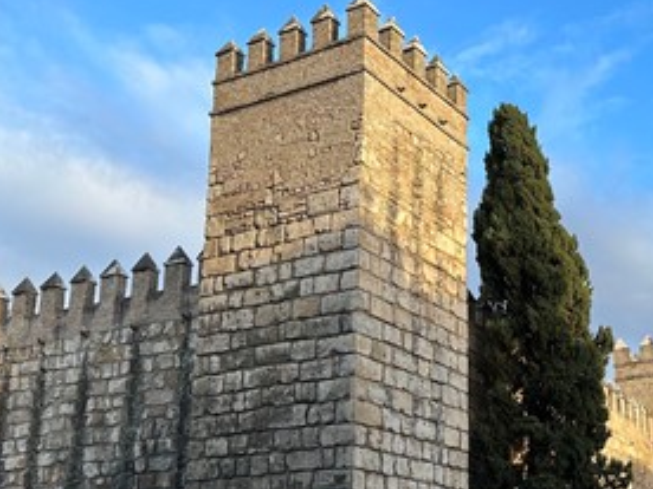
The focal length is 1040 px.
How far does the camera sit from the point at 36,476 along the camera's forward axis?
23837mm

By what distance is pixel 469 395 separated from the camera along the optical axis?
22450 mm

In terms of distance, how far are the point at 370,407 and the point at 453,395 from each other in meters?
2.91

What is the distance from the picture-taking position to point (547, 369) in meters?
22.3

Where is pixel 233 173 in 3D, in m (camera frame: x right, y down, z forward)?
(-1.82, -1.38, 21.16)

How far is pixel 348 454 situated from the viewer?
17.4 metres

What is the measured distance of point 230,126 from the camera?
21485 millimetres

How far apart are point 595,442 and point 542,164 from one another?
6.79 metres

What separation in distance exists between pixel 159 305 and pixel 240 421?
4.97 m

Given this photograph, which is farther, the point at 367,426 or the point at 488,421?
the point at 488,421

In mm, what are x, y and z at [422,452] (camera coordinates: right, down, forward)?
(1776, 3875, 19025)

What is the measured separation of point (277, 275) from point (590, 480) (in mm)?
8261

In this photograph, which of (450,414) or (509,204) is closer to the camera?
(450,414)

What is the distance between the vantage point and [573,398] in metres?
22.2

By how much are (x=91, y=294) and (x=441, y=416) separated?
9397 mm

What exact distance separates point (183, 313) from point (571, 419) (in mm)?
8767

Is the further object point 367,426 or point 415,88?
point 415,88

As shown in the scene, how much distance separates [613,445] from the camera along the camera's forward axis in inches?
1168

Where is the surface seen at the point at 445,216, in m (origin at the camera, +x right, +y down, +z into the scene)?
(2.48, -0.59, 21.52)

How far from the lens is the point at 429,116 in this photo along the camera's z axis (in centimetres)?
2159

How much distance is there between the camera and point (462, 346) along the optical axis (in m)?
21.0
